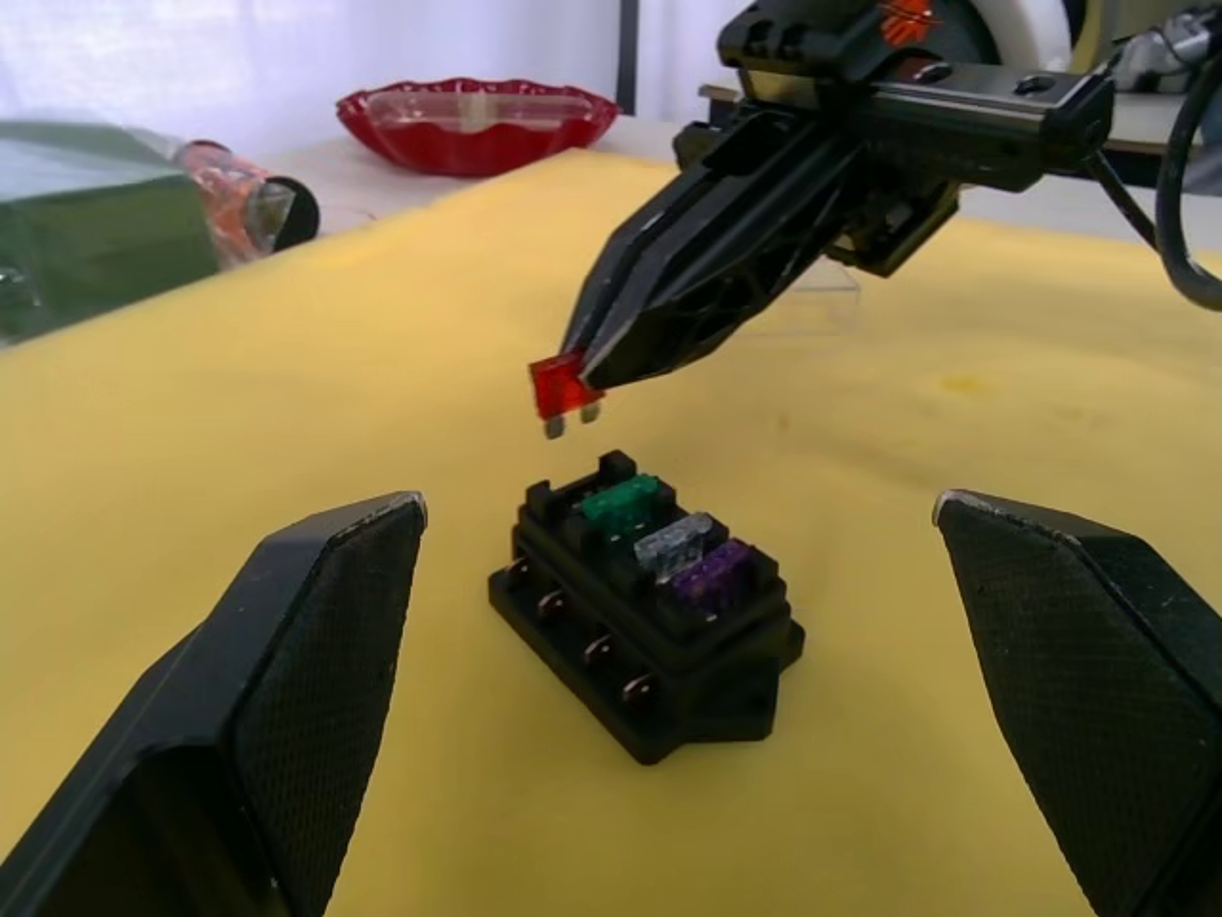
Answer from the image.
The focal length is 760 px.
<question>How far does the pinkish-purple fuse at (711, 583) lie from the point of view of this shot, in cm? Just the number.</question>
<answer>15.6</answer>
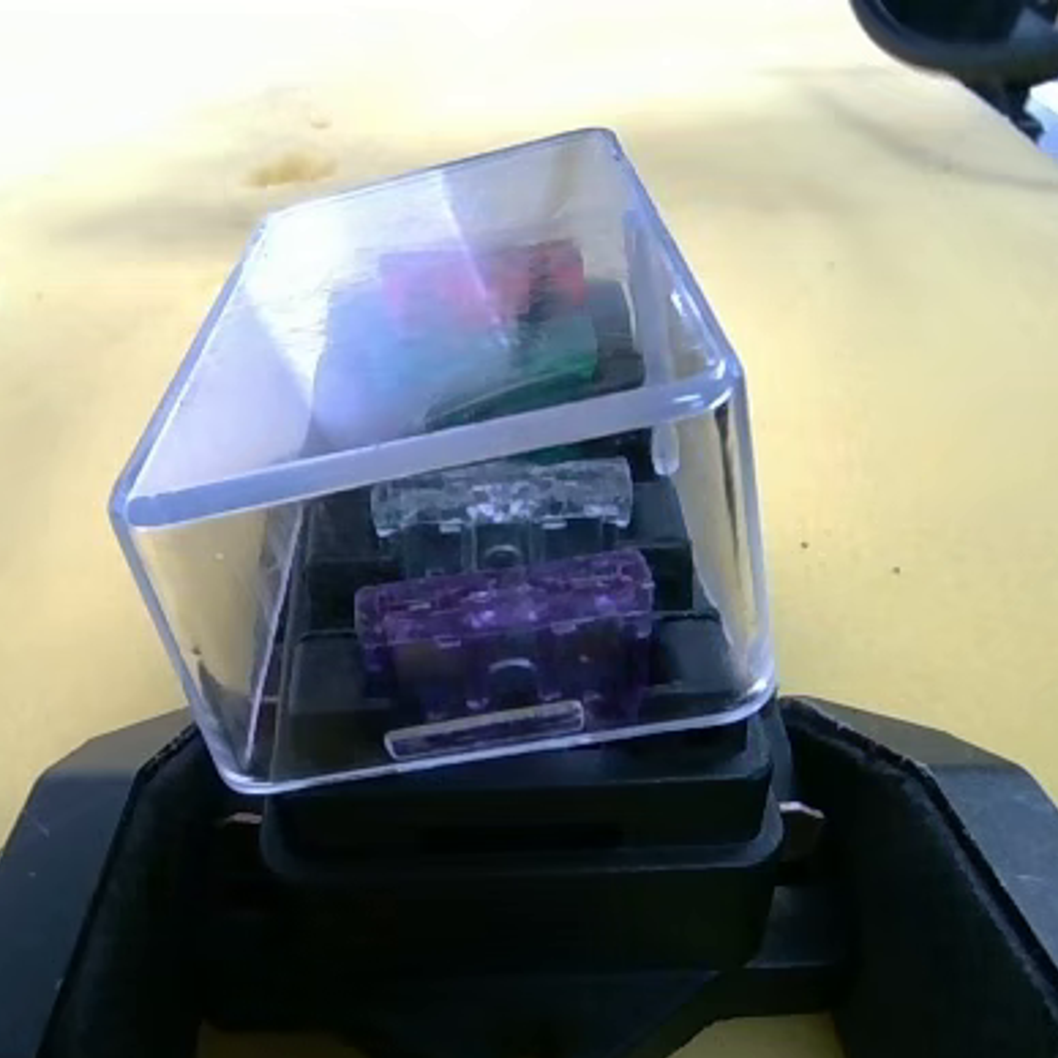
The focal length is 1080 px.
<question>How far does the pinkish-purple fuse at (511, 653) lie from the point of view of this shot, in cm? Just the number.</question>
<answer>7.4</answer>
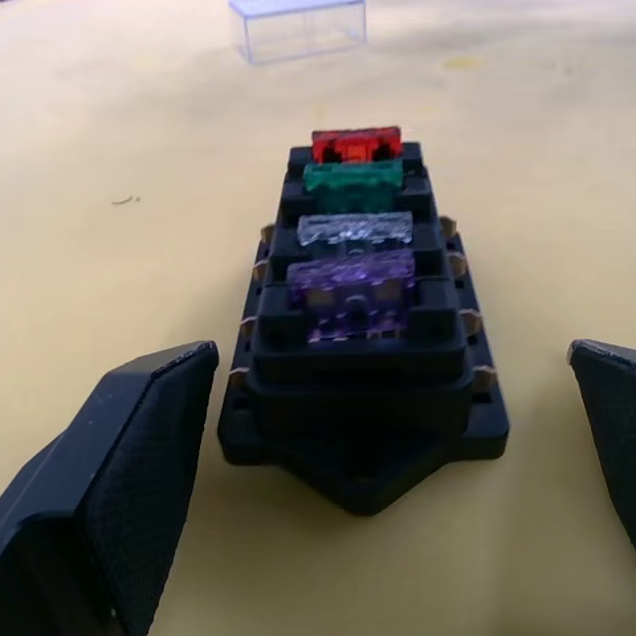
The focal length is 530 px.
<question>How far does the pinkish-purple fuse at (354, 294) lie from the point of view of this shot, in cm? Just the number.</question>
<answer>8.7</answer>
